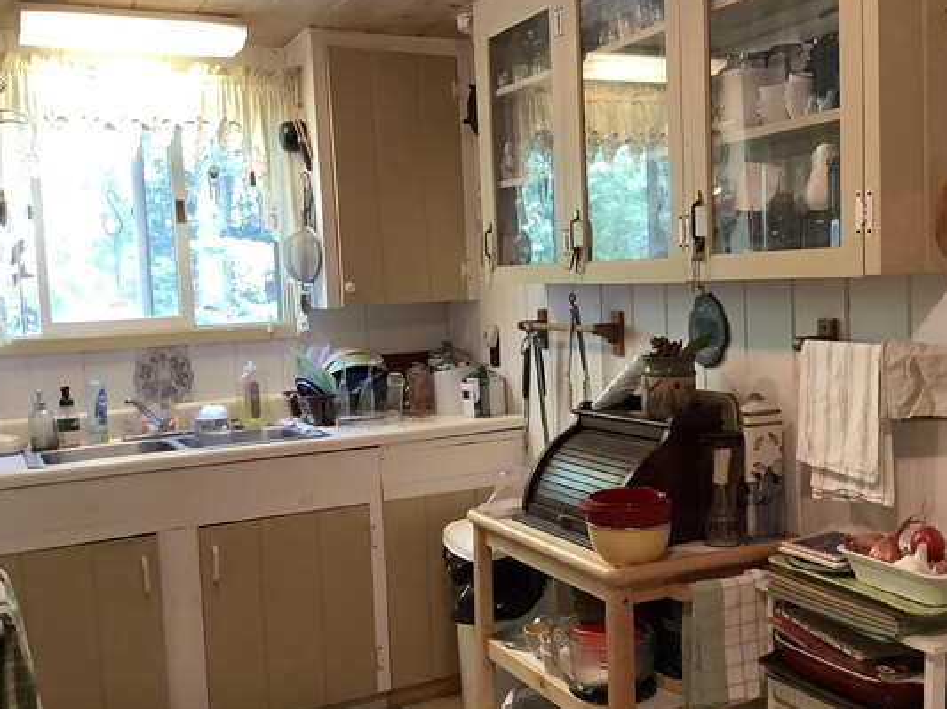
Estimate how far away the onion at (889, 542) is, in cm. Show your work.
Edges: (911, 516), (891, 562)
True size ≈ 8.9 cm
Size in the image = sqrt((911 - 891)^2 + (562 - 516)^2) = 50 px
Focal length ≈ 1020 px
Distance from the camera = focal length * true size / size in the image = 1020 * 8.9 / 50 = 181.6 cm
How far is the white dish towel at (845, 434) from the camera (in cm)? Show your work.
Edges: (845, 341), (845, 500)
True size ≈ 30.1 cm
Size in the image = 500 - 341 = 159 px
Distance from the camera = focal length * true size / size in the image = 1020 * 30.1 / 159 = 193.1 cm
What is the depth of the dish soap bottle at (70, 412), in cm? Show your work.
Edges: (66, 385), (69, 446)
True size ≈ 19.6 cm
Size in the image = sqrt((69 - 66)^2 + (446 - 385)^2) = 61 px
Distance from the camera = focal length * true size / size in the image = 1020 * 19.6 / 61 = 327.7 cm
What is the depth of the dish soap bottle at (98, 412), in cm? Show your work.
Edges: (97, 382), (97, 444)
True size ≈ 20.2 cm
Size in the image = 444 - 382 = 62 px
Distance from the camera = focal length * true size / size in the image = 1020 * 20.2 / 62 = 332.3 cm
